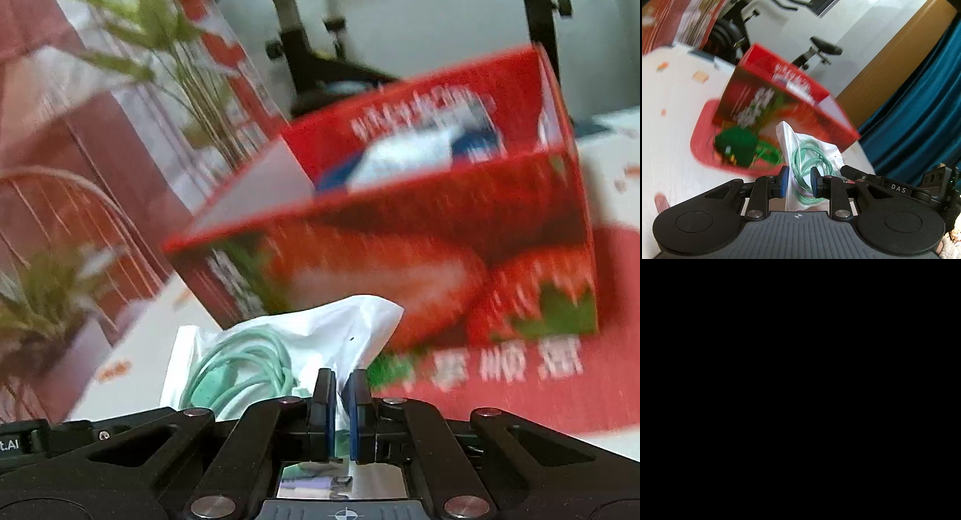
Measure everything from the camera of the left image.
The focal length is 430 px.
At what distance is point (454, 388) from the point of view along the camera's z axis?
25.5 centimetres

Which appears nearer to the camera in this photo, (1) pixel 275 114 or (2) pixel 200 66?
(2) pixel 200 66

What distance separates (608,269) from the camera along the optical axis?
0.839ft

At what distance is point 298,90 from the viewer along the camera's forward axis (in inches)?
41.96

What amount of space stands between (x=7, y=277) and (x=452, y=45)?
3.904ft

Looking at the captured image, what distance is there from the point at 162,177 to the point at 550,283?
645mm

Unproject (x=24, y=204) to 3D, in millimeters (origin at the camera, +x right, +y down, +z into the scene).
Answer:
(-400, -80, 481)

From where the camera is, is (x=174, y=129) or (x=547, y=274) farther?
(x=174, y=129)

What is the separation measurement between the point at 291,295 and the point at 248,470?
24.2 centimetres

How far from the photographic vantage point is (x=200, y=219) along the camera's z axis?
38.0cm

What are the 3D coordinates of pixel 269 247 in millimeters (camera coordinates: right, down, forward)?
(-34, -8, 285)

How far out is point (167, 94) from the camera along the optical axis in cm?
72.5

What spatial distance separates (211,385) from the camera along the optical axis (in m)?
0.18

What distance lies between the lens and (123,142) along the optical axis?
63.8 centimetres

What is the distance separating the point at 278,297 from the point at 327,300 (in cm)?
4.1

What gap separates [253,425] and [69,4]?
0.78 meters

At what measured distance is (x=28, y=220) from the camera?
48.5cm

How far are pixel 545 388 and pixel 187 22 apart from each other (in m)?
0.90

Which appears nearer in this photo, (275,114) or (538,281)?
(538,281)

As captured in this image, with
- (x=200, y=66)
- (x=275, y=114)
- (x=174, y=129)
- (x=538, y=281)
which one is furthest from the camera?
(x=275, y=114)

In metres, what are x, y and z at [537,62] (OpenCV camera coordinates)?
(0.194, -0.183, 0.328)

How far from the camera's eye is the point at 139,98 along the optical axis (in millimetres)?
671

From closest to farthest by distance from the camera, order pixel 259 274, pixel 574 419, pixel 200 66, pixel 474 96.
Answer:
pixel 574 419, pixel 259 274, pixel 474 96, pixel 200 66
